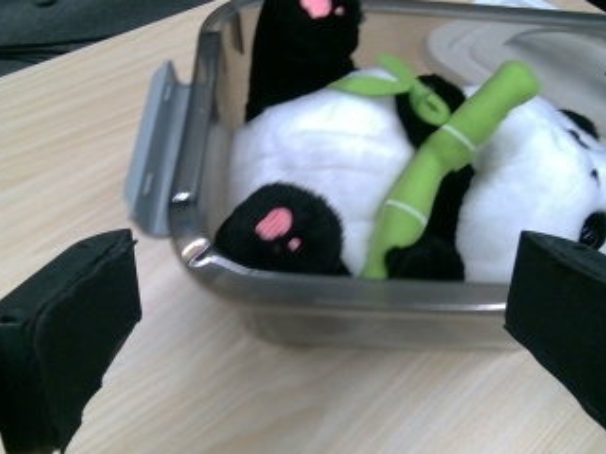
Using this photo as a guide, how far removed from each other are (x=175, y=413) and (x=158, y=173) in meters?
0.137

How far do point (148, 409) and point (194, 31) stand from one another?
1.081 feet

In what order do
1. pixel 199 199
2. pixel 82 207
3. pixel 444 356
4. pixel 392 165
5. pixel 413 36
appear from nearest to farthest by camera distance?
pixel 199 199 → pixel 392 165 → pixel 413 36 → pixel 444 356 → pixel 82 207

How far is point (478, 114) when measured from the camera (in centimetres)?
17.0

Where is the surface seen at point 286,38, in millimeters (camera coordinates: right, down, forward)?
(-7, -84, 181)

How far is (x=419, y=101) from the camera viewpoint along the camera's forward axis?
180 mm

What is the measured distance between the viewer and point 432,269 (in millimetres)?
167

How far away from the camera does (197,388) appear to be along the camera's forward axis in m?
0.231

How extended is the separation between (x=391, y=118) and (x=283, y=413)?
167mm

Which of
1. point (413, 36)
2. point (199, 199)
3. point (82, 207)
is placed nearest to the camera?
point (199, 199)

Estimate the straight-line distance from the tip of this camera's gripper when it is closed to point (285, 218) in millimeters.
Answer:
33

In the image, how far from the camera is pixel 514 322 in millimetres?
94

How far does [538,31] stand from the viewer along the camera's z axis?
0.225 meters

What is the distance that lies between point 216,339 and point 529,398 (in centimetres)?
18.8

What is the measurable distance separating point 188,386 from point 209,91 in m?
0.162

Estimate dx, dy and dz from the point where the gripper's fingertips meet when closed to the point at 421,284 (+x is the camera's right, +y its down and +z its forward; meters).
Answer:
(0.035, 0.012, 0.025)

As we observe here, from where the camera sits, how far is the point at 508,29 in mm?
224

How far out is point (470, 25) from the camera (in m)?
0.223

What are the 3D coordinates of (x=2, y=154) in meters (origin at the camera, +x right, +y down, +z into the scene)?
(-0.225, -0.055, 0.297)

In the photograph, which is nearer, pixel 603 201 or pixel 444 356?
pixel 603 201

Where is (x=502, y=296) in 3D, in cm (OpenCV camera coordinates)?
(6.7, 2.3, 14.2)

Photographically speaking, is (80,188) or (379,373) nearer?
(379,373)

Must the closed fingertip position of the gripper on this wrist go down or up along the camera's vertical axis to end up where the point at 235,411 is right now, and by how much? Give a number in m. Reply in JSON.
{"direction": "down", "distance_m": 0.095}

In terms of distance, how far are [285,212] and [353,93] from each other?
0.250ft

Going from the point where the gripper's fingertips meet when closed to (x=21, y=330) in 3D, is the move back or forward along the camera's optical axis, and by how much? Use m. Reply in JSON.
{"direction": "back", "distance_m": 0.057}

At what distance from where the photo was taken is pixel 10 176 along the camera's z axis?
0.288 meters
